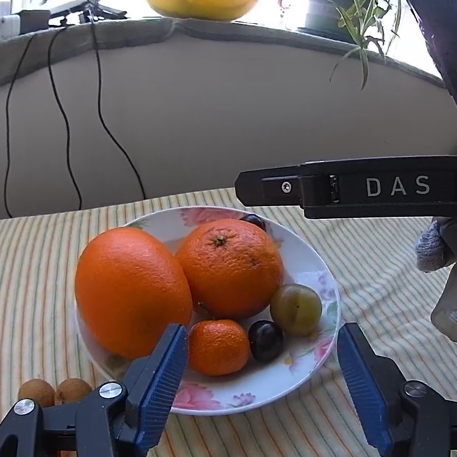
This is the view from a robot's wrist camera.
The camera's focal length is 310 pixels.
Say which is more distant from the camera: the green plum at 296,309 or the floral plate at 310,260.
=> Between the green plum at 296,309 and the floral plate at 310,260, the object deeper in the scene is the floral plate.
Estimate depth: the small mandarin at 218,347. Report lengths in inches.
=> The small mandarin at 218,347 is at a depth of 6 inches.
With the gripper opened to 0.7 inches, will the green plum at 296,309 fit between the fingers? (Y/N)
=> N
